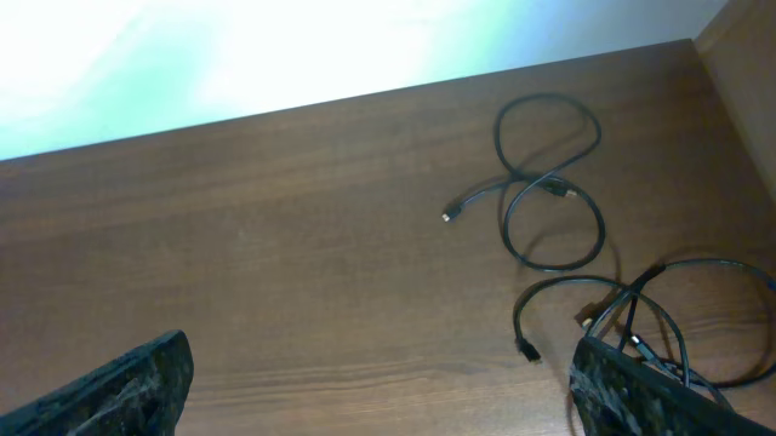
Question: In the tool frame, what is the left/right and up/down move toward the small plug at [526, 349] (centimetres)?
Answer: right: 17.1 cm; down: 27.5 cm

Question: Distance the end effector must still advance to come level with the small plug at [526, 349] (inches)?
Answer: ~11.7 in

